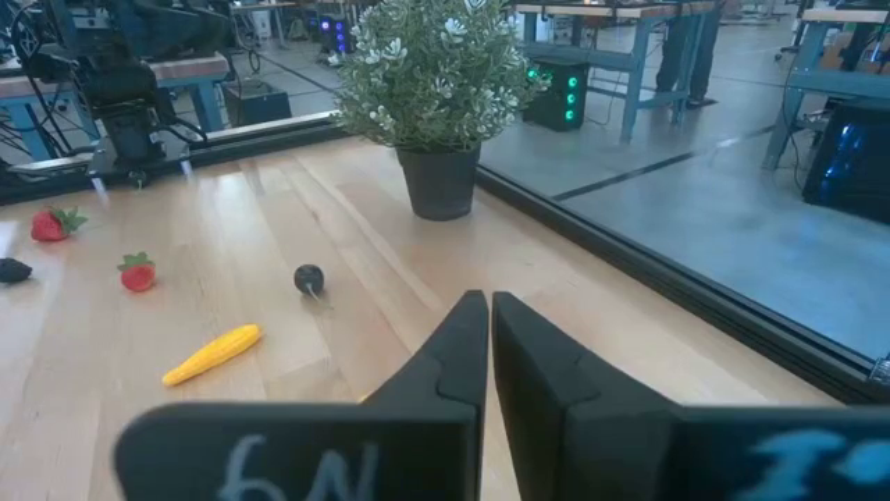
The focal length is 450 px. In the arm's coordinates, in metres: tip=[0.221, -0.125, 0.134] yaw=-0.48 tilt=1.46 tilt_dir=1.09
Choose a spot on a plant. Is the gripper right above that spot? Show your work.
Plant: at (434, 84)
Going straight down, the gripper lands: below the image
Gap right in the image ≈ -0.018 m
Gap up in the image ≈ 0.298 m
Image right, in the arm's axes = (cos(yaw), sin(yaw)) = (cos(-0.48), sin(-0.48)) = (0.887, -0.462)
Image up, in the arm's axes = (-sin(yaw), cos(yaw)) = (0.462, 0.887)
Move = gap right × image right + gap up × image up = -0.018 × (0.887, -0.462) + 0.298 × (0.462, 0.887) = (0.122, 0.273) m
New position = tip + move = (0.221, -0.125) + (0.122, 0.273) = (0.343, 0.148) m
Length of the move = √(0.122² + 0.273²) = 0.299 m
Lined up (within 0.02 m)? 0.299 ≥ 0.02, so no
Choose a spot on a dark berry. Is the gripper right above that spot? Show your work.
Dark berry: at (309, 280)
Going straight down, the gripper lands: below the image
Gap right in the image ≈ -0.128 m
Gap up in the image ≈ 0.233 m
Image right, in the arm's axes = (cos(yaw), sin(yaw)) = (cos(-0.48), sin(-0.48)) = (0.887, -0.462)
Image up, in the arm's axes = (-sin(yaw), cos(yaw)) = (0.462, 0.887)
Move = gap right × image right + gap up × image up = -0.128 × (0.887, -0.462) + 0.233 × (0.462, 0.887) = (-0.006, 0.266) m
New position = tip + move = (0.221, -0.125) + (-0.006, 0.266) = (0.215, 0.141) m
Length of the move = √((-0.006)² + 0.266²) = 0.266 m
Lined up (within 0.02 m)? 0.266 ≥ 0.02, so no
